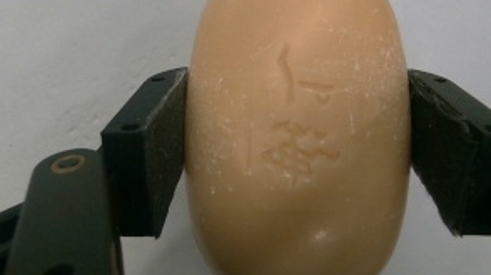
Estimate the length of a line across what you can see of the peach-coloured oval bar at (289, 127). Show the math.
Actual size: about 5.8 cm
Edges: (186, 127), (408, 127)
Size in the image = 408 - 186 = 222 px
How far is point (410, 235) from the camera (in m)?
0.138
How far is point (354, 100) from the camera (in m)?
0.086
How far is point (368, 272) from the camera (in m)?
0.089
